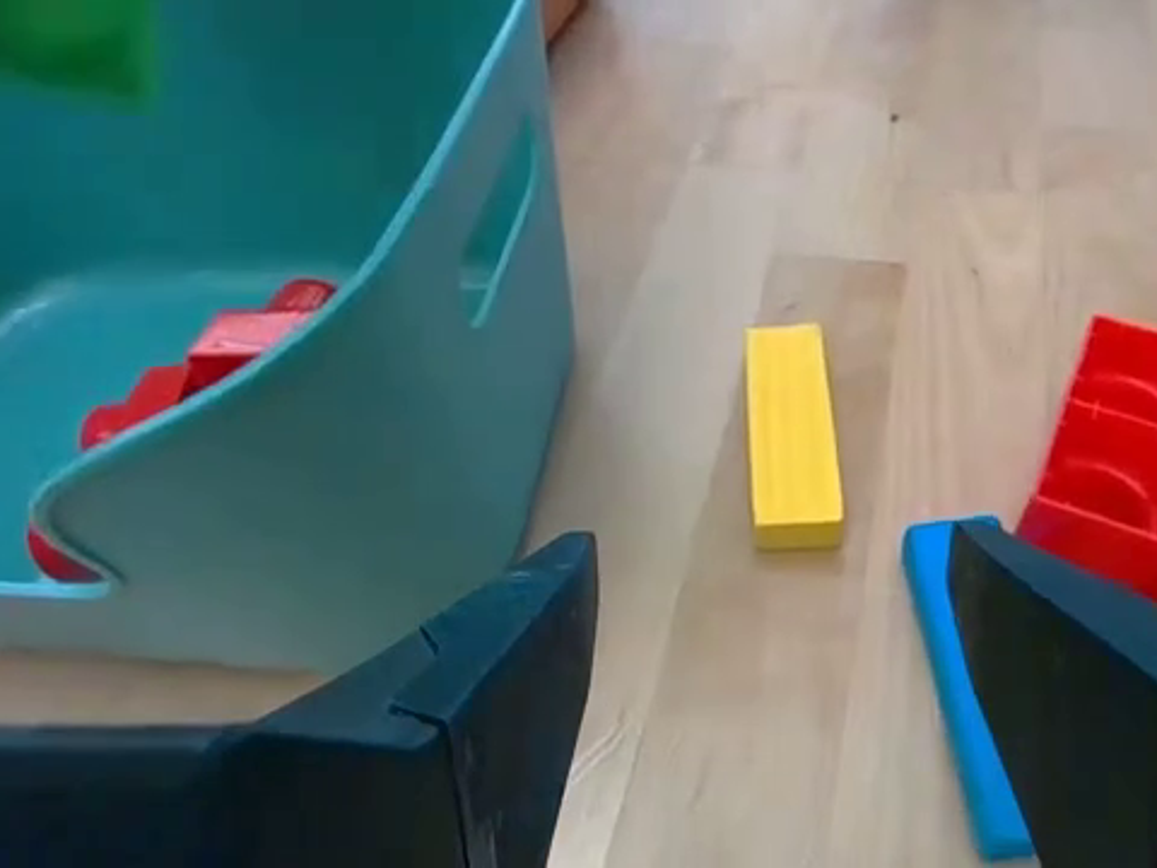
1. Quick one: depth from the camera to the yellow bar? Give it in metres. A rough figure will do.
0.22
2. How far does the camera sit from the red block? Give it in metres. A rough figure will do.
0.18
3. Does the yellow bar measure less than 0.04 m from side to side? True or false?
True.
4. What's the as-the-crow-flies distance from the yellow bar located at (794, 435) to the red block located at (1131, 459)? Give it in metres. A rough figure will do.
0.08
